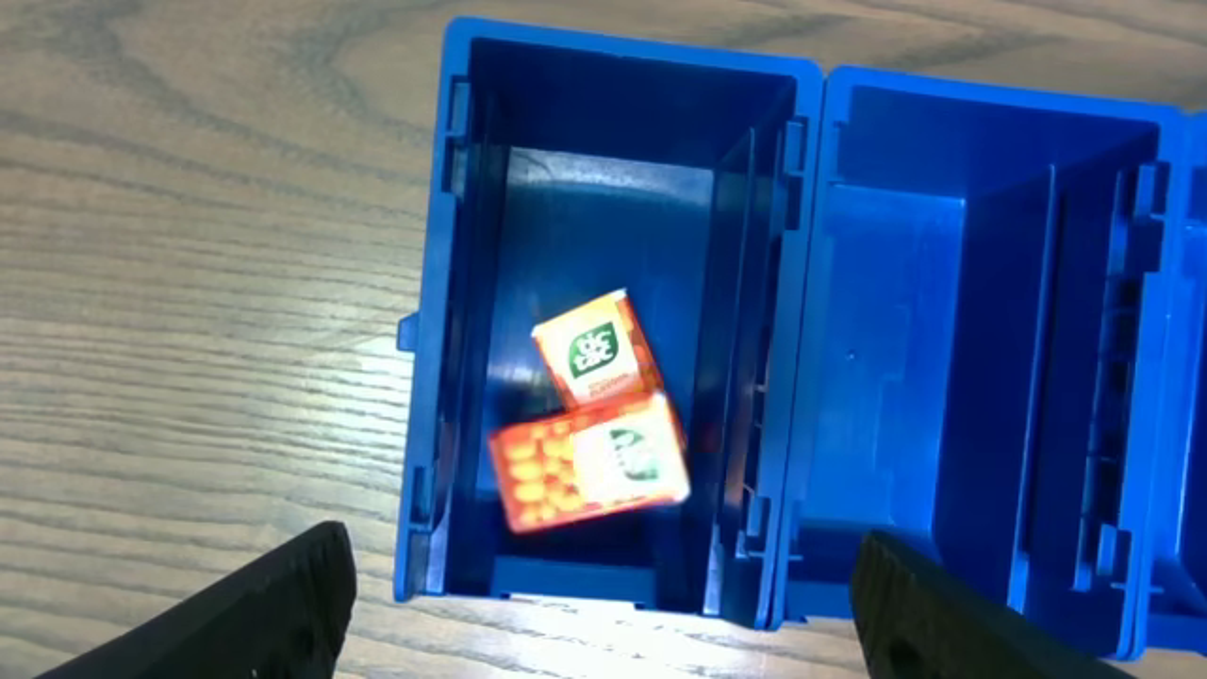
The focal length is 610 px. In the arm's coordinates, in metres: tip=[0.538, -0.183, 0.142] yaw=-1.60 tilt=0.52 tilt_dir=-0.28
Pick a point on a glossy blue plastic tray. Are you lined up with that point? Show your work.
Glossy blue plastic tray: at (802, 283)
Going straight down, the gripper lands at: (566, 456)
Offset right in the image ≈ 0.058 m
Offset up in the image ≈ 0.054 m
Image right, in the arm's axes = (cos(yaw), sin(yaw)) = (cos(-1.60), sin(-1.60)) = (-0.029, -1.000)
Image up, in the arm's axes = (-sin(yaw), cos(yaw)) = (1.000, -0.029)
Move = offset right * image right + offset up * image up = 0.058 * (-0.029, -1.000) + 0.054 * (1.000, -0.029) = (0.052, -0.060) m
Target = tip + move = (0.538, -0.183) + (0.052, -0.060) = (0.590, -0.243) m
Distance to move = sqrt(0.052^2 + (-0.060)^2) = 0.079 m
Lined up (within 0.02 m)? 0.079 >= 0.02, so no
